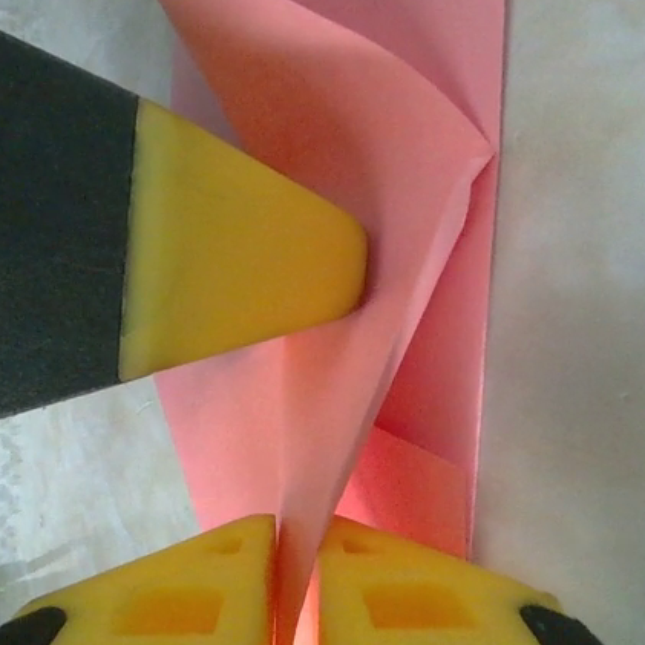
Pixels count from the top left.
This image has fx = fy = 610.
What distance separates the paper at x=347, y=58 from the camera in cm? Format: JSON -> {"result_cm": 9.4}
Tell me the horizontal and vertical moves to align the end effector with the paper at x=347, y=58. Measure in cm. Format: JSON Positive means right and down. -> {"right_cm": 0.8, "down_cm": -6.8}
